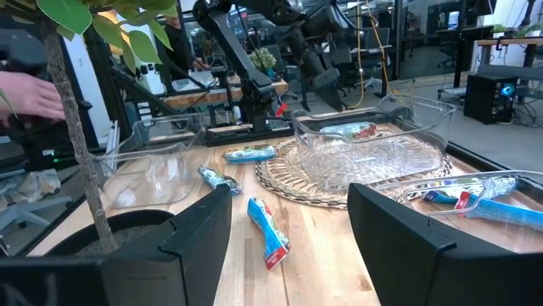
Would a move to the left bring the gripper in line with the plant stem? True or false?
true
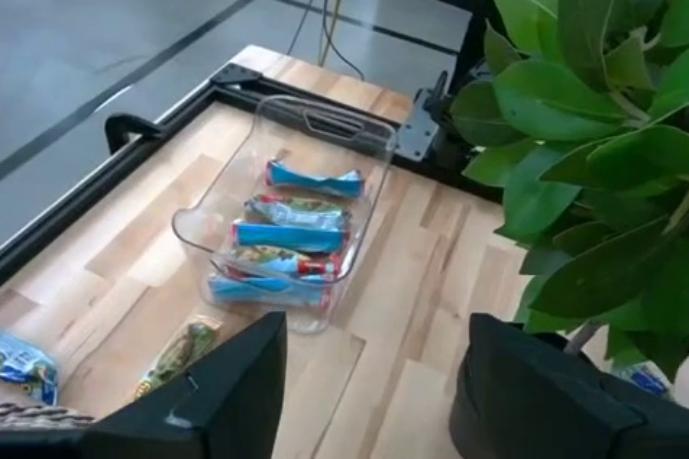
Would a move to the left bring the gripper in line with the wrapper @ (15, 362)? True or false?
true
